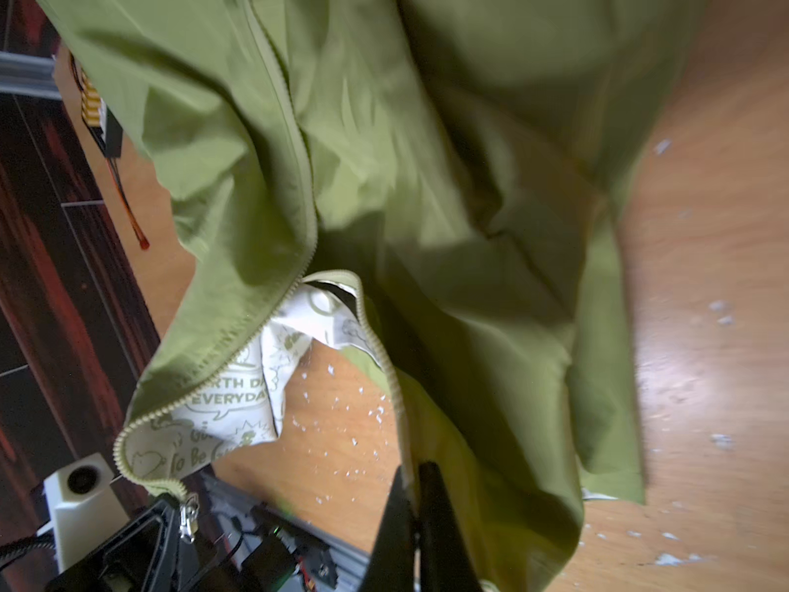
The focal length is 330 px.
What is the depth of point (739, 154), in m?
0.134
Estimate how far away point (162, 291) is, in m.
0.531
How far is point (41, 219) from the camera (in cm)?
55.5
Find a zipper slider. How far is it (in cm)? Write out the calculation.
Location: (189, 508)
Edge pixels: (187, 542), (190, 493)
Size in pixels = √((190 - 187)² + (542 - 493)²) = 49 px
Actual size ≈ 3.9 cm
Depth = focal length · actual size / size in pixels = 330 · 3.9 / 49 = 26.3 cm
